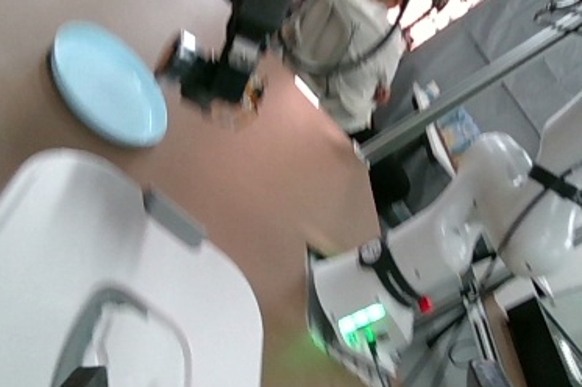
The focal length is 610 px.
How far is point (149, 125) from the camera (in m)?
0.832
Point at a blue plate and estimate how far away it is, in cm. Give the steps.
Location: (105, 81)
Edge pixels: (57, 36), (159, 138)
Size in pixels = sqrt((159 - 57)^2 + (138 - 36)^2) = 144 px
Physical size: about 18.4 cm
Depth = focal length * physical size / size in pixels = 610 * 18.4 / 144 = 77.9 cm
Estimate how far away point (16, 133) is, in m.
0.635
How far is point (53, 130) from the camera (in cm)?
68.7
